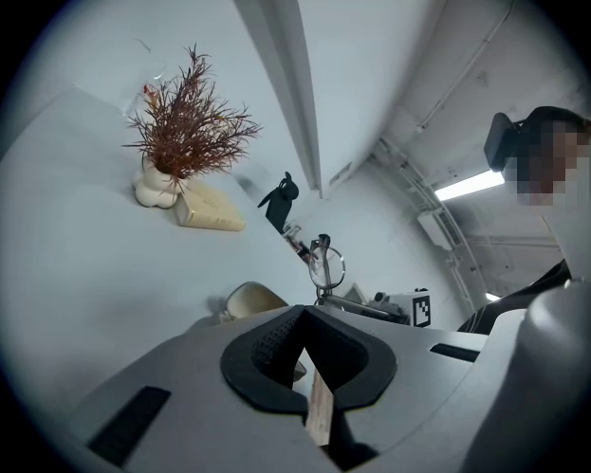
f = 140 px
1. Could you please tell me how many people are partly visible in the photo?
One person
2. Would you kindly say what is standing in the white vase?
A bushy, twiggy plant
3. is the cream-coloured box at [210, 211] closer than 0.66 meters to the camera
Yep.
4. Estimate the camera's range to the point at [191, 318]. Use metres.
About 0.16 meters from the camera.
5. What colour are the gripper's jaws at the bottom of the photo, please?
The gripper's jaws are black.
6. Q: distance between the point at [191, 318] and the cream-coloured box at [210, 211], in metres?
0.24 meters
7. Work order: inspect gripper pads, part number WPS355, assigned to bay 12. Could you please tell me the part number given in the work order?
The part number is WPS355.
